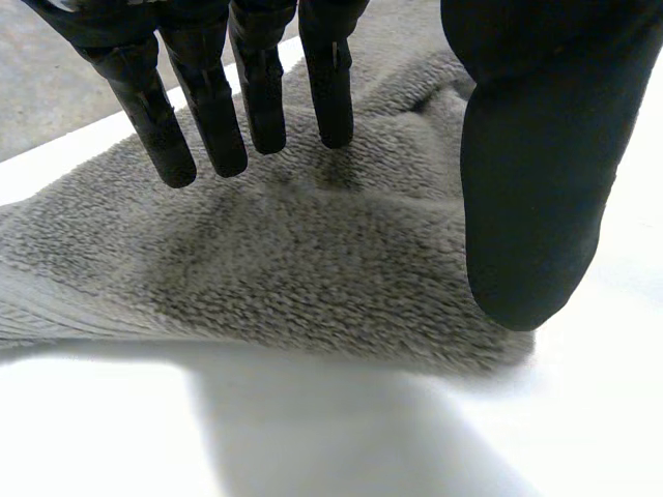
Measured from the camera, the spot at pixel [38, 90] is 59.9 centimetres away.
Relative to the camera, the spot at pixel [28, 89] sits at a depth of 59.2 centimetres.
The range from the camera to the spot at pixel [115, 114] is 65.8 centimetres.
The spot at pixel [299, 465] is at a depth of 12.0 centimetres.
